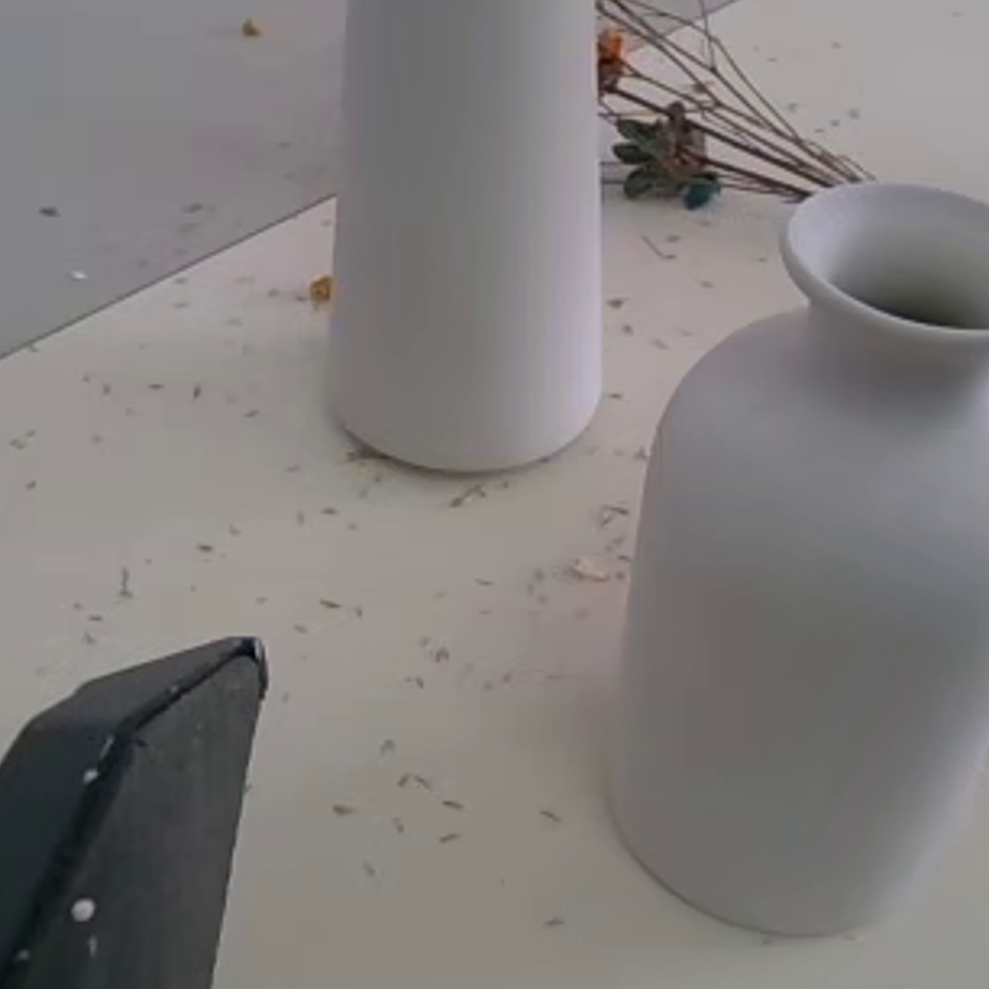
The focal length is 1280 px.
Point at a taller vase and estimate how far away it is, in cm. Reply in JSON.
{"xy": [470, 182], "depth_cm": 30.0}
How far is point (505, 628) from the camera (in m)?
0.32
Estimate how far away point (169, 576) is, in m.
0.32
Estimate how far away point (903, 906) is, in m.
0.27
